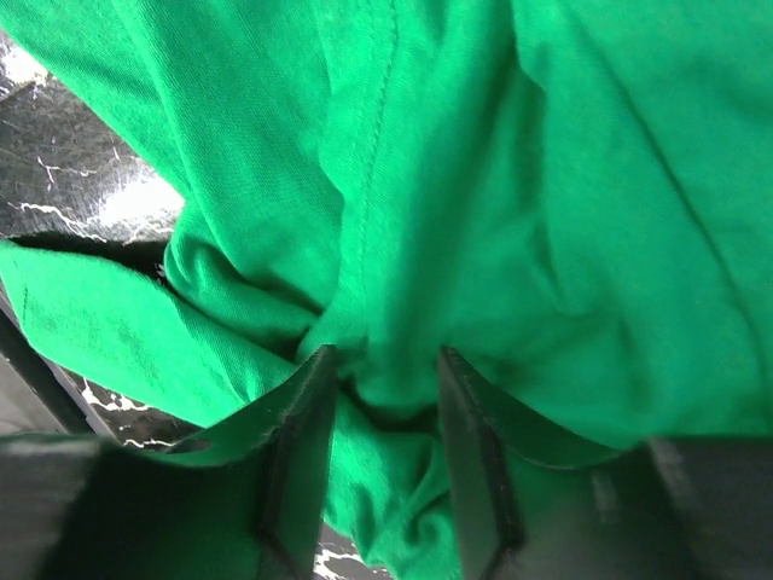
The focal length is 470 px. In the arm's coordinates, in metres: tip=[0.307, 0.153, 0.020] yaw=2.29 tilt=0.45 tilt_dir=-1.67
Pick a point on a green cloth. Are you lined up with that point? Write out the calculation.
Green cloth: pixel (527, 184)
Spot straight below the gripper: (385, 356)
Offset right in the picture ≈ 0.035 m
Offset up in the picture ≈ 0.058 m
Picture right, in the arm's axes = (cos(yaw), sin(yaw)) = (cos(2.29), sin(2.29)) = (-0.659, 0.752)
Picture up, in the arm's axes = (-sin(yaw), cos(yaw)) = (-0.752, -0.659)
Move = offset right · picture right + offset up · picture up = 0.035 · (-0.659, 0.752) + 0.058 · (-0.752, -0.659) = (-0.067, -0.012) m
Goal = tip + move = (0.307, 0.153) + (-0.067, -0.012) = (0.240, 0.141) m
Length of the move = √((-0.067)² + (-0.012)²) = 0.068 m
Lined up (within 0.02 m)? 0.068 ≥ 0.02, so no
